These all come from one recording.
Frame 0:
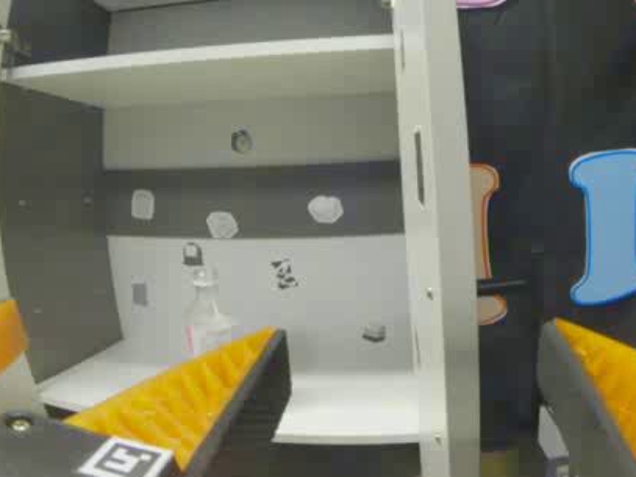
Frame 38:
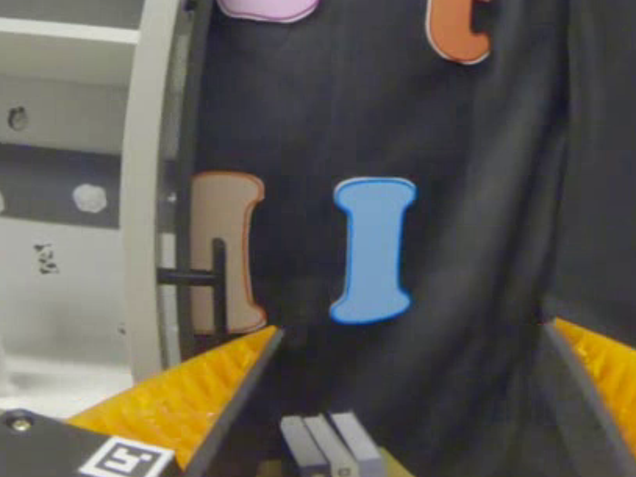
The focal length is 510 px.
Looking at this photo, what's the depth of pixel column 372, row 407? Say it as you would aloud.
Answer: Ninety-six centimetres.
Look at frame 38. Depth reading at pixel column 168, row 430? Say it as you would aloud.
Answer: Eleven centimetres.
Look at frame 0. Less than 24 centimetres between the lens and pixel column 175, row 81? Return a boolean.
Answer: False
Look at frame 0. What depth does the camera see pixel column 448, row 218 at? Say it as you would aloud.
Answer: Twenty centimetres.
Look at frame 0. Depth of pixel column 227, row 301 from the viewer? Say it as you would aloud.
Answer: Seventy-eight centimetres.
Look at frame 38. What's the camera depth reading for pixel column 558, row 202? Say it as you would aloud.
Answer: Ninety-three centimetres.
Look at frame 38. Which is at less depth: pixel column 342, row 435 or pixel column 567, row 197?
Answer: Pixel column 342, row 435.
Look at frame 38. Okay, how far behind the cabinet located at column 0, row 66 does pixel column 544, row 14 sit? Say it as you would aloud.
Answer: Thirty-four centimetres.
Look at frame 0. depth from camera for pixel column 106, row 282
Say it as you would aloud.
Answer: Seventy-seven centimetres.
